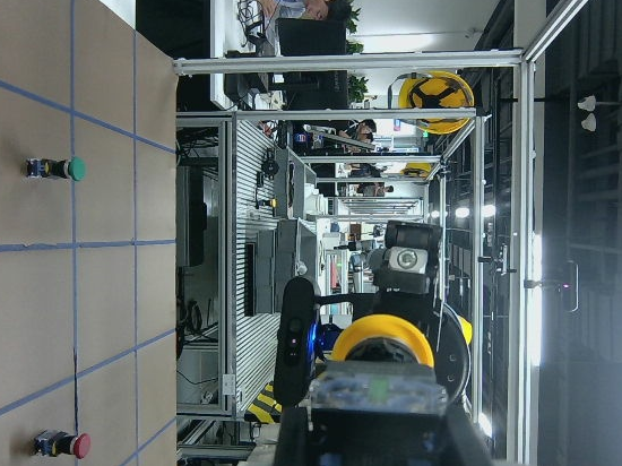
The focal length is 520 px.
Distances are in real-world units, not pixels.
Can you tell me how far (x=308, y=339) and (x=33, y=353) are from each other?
69.4 cm

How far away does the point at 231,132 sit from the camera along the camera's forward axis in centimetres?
213.1

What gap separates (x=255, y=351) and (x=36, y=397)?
1531mm

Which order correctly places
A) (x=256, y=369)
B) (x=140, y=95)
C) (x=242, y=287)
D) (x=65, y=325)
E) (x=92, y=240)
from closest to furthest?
(x=65, y=325)
(x=92, y=240)
(x=140, y=95)
(x=242, y=287)
(x=256, y=369)

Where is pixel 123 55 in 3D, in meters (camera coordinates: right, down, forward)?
(-0.406, -0.385, 1.169)

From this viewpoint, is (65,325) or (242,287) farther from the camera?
(242,287)

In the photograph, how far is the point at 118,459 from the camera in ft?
3.708

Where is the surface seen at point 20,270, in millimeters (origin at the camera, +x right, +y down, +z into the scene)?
(-452, 59, 833)

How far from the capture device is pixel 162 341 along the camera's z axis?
136.1 centimetres

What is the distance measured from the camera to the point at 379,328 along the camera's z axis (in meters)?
0.193

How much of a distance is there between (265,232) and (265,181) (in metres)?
0.343

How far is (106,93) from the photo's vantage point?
1097mm

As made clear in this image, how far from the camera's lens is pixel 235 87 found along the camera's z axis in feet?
7.328

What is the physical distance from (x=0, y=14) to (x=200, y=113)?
1364 millimetres

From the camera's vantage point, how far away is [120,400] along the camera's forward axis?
114.3cm

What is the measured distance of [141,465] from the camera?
1.240m

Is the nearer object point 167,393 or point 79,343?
point 79,343

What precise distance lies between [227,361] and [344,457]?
79.83 inches

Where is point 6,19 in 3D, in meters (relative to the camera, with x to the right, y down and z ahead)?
(-0.451, -0.316, 0.801)

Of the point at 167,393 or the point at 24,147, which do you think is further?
the point at 167,393

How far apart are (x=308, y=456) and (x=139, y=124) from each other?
1220mm

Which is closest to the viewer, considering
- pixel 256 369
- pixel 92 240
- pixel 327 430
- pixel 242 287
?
pixel 327 430

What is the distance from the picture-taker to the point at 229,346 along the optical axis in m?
2.081
